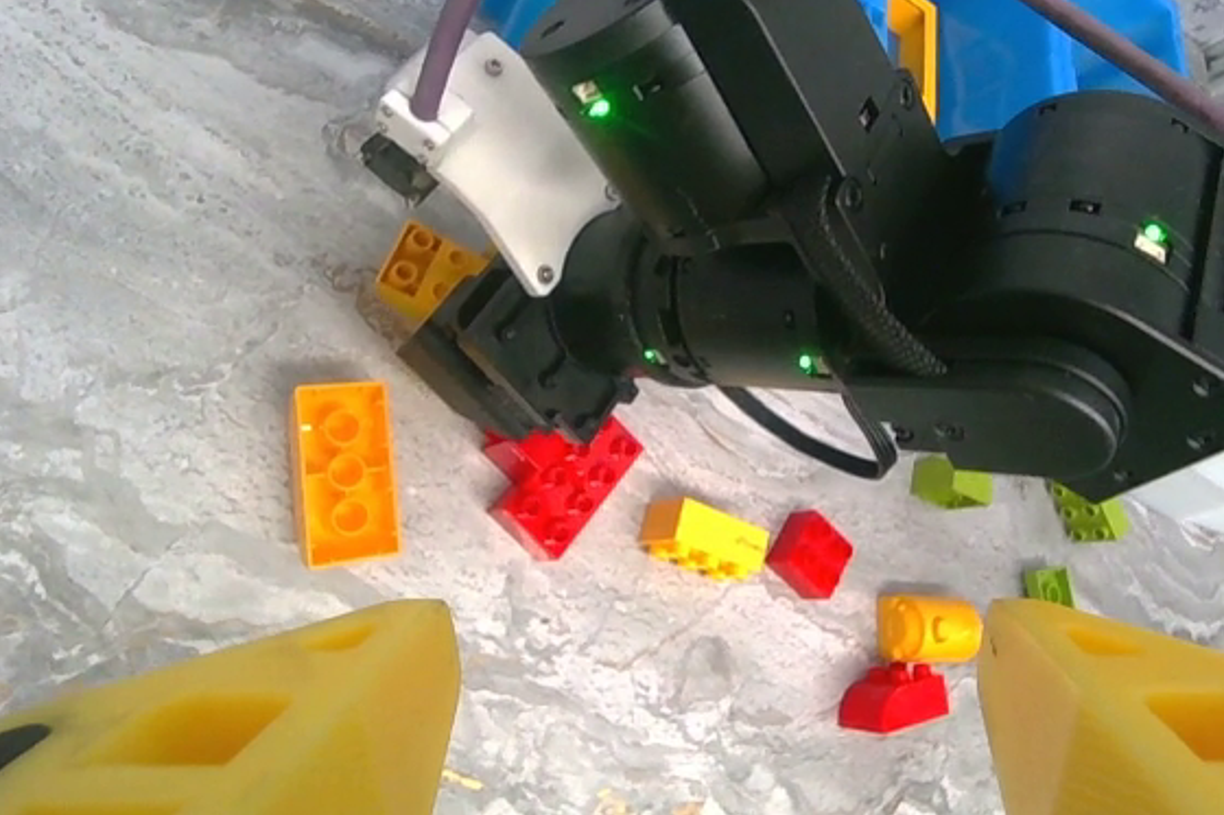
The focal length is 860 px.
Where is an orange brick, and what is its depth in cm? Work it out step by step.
Position in the image: (348, 470)
Edge pixels: (337, 383), (349, 564)
Apparent span = √((349 − 337)² + (564 − 383)²) = 181 px
Actual span ≈ 6.5 cm
Depth = focal length × actual span / apparent span = 860 × 6.5 / 181 = 30.9 cm
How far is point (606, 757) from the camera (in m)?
0.354
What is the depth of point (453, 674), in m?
0.093
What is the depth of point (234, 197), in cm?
32.7
